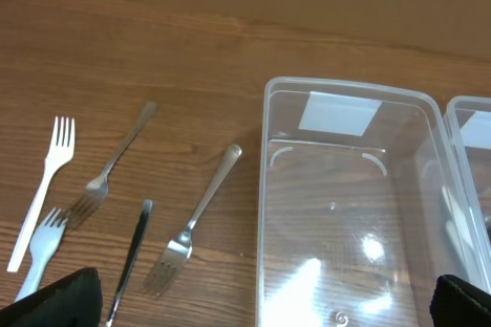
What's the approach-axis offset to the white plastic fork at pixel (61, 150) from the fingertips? About 28.2 cm along the axis.
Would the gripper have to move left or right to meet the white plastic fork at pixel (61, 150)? Left!
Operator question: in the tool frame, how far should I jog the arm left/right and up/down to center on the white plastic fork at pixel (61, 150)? Go 23.6 cm left and 8.2 cm down.
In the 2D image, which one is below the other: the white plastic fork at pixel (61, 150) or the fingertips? The fingertips appear below the white plastic fork at pixel (61, 150) in the 2D image.
